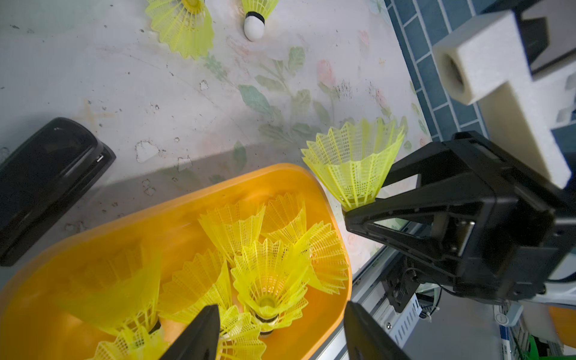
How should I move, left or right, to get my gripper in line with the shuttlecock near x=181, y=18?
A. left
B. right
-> A
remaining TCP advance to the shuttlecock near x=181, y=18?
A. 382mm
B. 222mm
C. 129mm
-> B
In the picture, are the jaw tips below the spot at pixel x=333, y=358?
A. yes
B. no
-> B
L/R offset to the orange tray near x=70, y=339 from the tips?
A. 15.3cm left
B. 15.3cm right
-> A
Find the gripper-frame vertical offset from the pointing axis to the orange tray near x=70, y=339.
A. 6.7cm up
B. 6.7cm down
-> B
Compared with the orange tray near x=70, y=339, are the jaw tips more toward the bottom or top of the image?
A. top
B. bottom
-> A
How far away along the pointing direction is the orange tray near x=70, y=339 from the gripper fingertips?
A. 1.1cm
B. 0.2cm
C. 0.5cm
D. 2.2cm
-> D
